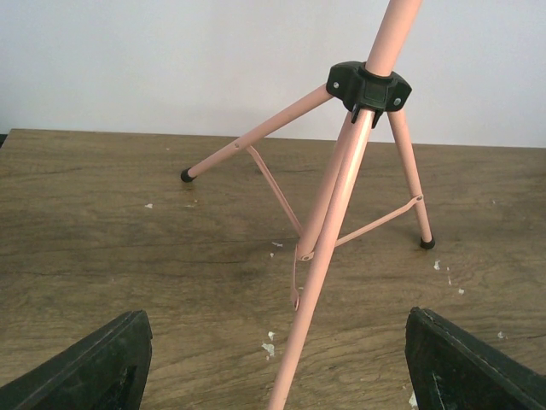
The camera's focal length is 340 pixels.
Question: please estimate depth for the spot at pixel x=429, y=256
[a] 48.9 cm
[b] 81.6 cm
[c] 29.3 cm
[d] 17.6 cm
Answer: a

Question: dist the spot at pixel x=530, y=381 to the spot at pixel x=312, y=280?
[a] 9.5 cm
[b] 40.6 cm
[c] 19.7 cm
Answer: c

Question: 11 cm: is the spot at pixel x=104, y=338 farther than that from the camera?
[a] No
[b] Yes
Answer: a

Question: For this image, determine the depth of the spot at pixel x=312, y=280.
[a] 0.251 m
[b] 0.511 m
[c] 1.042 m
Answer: a

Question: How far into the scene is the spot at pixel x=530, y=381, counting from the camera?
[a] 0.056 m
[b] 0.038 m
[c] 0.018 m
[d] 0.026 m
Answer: a

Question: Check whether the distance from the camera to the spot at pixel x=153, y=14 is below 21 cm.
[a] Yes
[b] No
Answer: b

